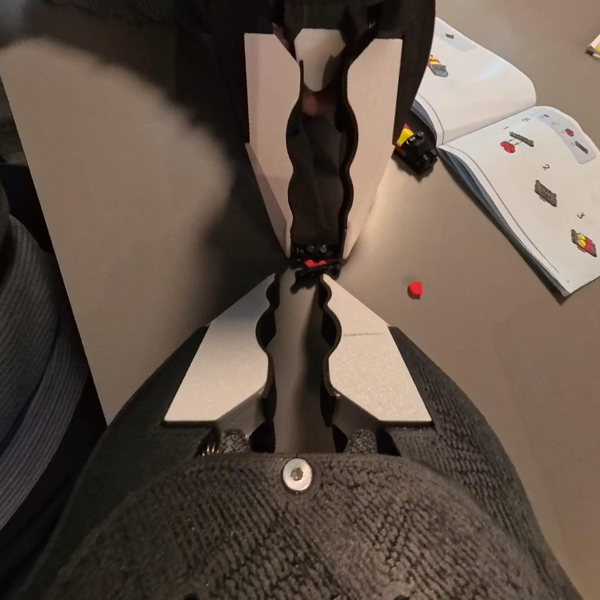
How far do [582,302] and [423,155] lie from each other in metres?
0.140

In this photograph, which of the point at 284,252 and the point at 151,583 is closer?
the point at 151,583

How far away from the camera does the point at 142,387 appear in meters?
0.072

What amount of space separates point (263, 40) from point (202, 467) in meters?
0.158

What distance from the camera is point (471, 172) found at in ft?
0.581

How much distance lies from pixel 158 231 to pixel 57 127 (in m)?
0.122

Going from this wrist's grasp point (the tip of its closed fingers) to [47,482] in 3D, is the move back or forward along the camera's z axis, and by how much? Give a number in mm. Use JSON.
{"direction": "forward", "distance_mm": 52}

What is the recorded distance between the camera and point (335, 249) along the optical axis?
0.160 metres

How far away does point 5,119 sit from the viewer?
1.114 meters

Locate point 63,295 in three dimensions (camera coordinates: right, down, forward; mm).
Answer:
(-211, -4, 224)

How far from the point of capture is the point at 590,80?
0.736ft

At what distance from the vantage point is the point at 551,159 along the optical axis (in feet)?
0.603

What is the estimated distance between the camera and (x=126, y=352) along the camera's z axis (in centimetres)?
14.0

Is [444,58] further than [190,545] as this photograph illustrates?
Yes

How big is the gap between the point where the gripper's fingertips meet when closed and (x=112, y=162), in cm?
15.9

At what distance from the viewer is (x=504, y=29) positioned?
0.242 m

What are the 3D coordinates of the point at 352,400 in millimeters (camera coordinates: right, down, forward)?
(14, 27, 68)

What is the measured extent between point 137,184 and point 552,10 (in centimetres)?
43.2

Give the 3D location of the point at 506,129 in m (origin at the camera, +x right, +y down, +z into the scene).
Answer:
(0.158, -0.130, 0.192)

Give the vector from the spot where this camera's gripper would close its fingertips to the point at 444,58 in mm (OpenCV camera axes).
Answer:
(124, -193, 62)

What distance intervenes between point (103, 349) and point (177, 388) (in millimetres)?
101

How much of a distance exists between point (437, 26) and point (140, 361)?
0.375 metres

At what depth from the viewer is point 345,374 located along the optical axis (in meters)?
0.076

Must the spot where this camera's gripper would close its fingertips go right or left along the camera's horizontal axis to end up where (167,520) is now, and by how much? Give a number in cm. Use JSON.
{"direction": "left", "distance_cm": 2.3}

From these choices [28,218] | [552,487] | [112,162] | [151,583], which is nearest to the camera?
[151,583]

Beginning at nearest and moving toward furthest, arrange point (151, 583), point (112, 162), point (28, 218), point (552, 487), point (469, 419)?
point (151, 583)
point (469, 419)
point (552, 487)
point (112, 162)
point (28, 218)

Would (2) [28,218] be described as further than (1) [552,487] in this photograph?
Yes
